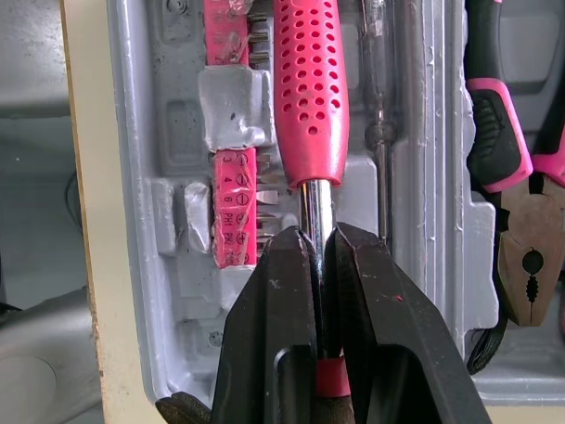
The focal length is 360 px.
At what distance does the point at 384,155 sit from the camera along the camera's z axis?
5.62 inches

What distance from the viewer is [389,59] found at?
0.139m

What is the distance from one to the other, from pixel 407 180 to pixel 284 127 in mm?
63

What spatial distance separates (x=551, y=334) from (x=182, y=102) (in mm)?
183

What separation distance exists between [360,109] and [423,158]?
0.032m

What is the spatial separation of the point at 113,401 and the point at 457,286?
0.548ft

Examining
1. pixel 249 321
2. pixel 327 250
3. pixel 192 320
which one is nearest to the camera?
pixel 249 321

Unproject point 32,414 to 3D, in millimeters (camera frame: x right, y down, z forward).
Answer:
(-176, 143, 257)

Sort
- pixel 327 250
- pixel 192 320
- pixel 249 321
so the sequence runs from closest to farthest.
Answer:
1. pixel 249 321
2. pixel 327 250
3. pixel 192 320

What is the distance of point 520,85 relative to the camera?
143mm

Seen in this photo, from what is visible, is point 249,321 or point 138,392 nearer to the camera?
point 249,321

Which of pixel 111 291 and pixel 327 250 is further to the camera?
pixel 111 291

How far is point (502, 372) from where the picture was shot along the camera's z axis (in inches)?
5.82

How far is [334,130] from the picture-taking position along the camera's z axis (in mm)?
99

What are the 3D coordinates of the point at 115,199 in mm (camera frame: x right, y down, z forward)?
(-75, -6, 163)

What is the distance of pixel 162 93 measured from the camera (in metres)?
0.151

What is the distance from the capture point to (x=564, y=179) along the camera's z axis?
0.450 feet

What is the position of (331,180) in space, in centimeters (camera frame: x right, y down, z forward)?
(1.3, -0.8, 9.6)

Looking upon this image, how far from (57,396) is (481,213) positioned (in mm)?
309

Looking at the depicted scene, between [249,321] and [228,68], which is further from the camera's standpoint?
[228,68]

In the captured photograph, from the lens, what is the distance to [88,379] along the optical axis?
0.286 meters

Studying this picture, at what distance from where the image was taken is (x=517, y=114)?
5.68 inches

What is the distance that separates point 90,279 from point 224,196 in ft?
0.270
